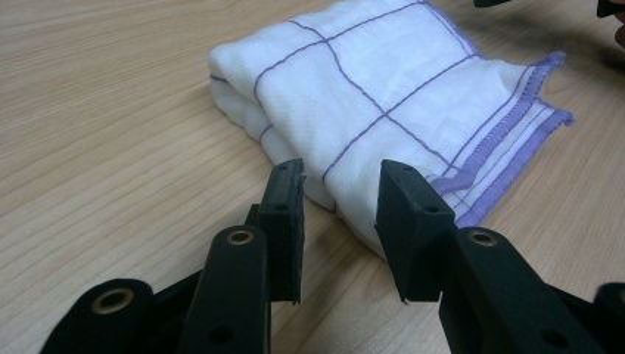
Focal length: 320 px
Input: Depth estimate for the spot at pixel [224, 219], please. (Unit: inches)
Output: Approximately 4.8 in.
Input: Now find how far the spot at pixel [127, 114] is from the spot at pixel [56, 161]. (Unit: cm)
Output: Approximately 3.4 cm.
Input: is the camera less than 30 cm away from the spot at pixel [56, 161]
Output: Yep.
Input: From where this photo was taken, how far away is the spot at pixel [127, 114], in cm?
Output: Approximately 14.4 cm.
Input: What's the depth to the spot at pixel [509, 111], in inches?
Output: Approximately 6.1 in.
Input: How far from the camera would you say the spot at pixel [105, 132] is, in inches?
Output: Approximately 5.4 in.
